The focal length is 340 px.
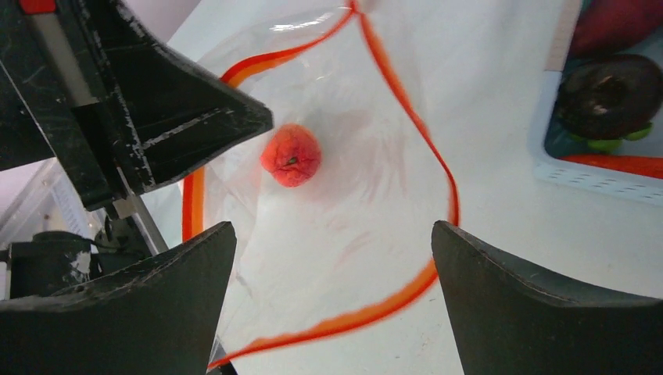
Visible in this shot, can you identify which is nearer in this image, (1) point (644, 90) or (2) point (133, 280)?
(2) point (133, 280)

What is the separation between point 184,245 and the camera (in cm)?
11.0

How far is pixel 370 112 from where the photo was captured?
0.363 meters

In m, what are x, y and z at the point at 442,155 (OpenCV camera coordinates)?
(0.105, -0.032, 0.325)

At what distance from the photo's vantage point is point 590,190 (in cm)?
27.3

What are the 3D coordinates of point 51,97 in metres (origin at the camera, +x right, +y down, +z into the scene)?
(-0.090, -0.029, 0.106)

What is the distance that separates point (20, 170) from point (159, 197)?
32.7 cm

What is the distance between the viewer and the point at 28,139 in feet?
0.386

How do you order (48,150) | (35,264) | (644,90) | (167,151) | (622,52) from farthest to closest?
(35,264) → (622,52) → (644,90) → (167,151) → (48,150)

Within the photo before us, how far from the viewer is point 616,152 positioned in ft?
0.862

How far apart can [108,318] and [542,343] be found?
8.9 cm

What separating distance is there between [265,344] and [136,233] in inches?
9.52

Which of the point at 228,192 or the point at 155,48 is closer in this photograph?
the point at 155,48

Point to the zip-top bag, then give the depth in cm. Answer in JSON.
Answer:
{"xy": [351, 227], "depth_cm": 34.7}

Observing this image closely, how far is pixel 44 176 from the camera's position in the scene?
0.568 meters

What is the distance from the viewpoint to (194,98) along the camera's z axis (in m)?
0.162

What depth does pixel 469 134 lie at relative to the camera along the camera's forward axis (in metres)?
0.319

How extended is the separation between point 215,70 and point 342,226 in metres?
0.289
